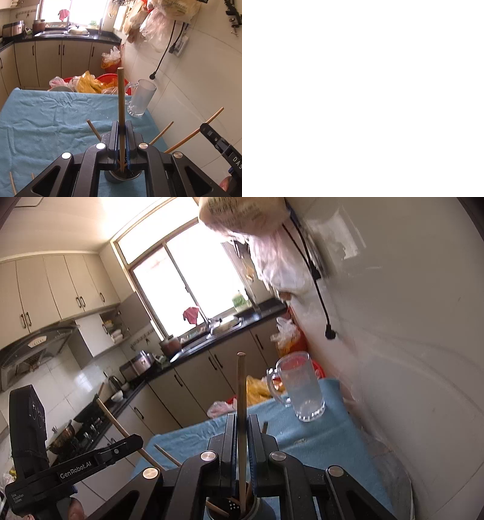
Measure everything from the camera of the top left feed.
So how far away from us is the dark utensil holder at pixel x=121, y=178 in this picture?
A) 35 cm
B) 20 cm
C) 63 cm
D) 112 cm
B
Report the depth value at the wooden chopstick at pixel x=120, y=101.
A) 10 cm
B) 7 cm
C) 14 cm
A
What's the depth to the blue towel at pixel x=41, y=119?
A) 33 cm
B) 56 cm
A
